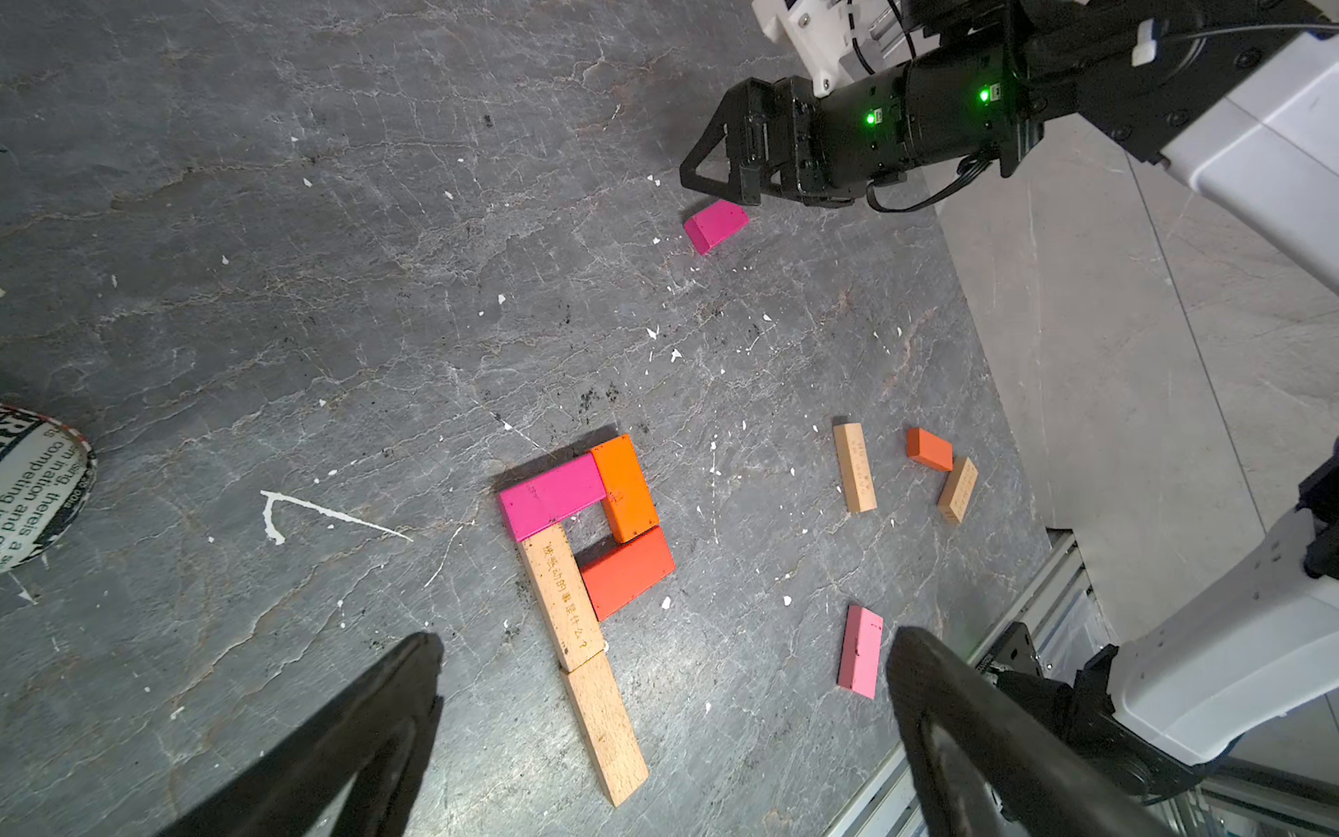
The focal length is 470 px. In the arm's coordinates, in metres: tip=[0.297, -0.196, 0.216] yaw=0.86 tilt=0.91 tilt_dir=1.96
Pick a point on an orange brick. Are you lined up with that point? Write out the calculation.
Orange brick: at (630, 510)
Going straight down, the gripper lands at: (483, 601)
Offset right in the picture: about 0.082 m
Offset up in the picture: about 0.050 m
Picture right, in the arm's axes = (cos(yaw), sin(yaw)) = (cos(0.86), sin(0.86)) = (0.652, 0.758)
Picture up, in the arm's axes = (-sin(yaw), cos(yaw)) = (-0.758, 0.652)
Move = offset right * picture right + offset up * picture up = 0.082 * (0.652, 0.758) + 0.050 * (-0.758, 0.652) = (0.016, 0.095) m
Goal = tip + move = (0.297, -0.196) + (0.016, 0.095) = (0.313, -0.101) m
Length of the move = sqrt(0.016^2 + 0.095^2) = 0.096 m
Lined up (within 0.02 m)? 0.096 >= 0.02, so no
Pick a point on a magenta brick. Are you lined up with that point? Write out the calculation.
Magenta brick: at (565, 489)
Going straight down, the gripper lands at: (483, 601)
Offset right in the picture: about 0.038 m
Offset up in the picture: about 0.059 m
Picture right, in the arm's axes = (cos(yaw), sin(yaw)) = (cos(0.86), sin(0.86)) = (0.652, 0.758)
Picture up, in the arm's axes = (-sin(yaw), cos(yaw)) = (-0.758, 0.652)
Move = offset right * picture right + offset up * picture up = 0.038 * (0.652, 0.758) + 0.059 * (-0.758, 0.652) = (-0.020, 0.067) m
Goal = tip + move = (0.297, -0.196) + (-0.020, 0.067) = (0.277, -0.129) m
Length of the move = sqrt((-0.020)^2 + 0.067^2) = 0.070 m
Lined up (within 0.02 m)? 0.070 >= 0.02, so no
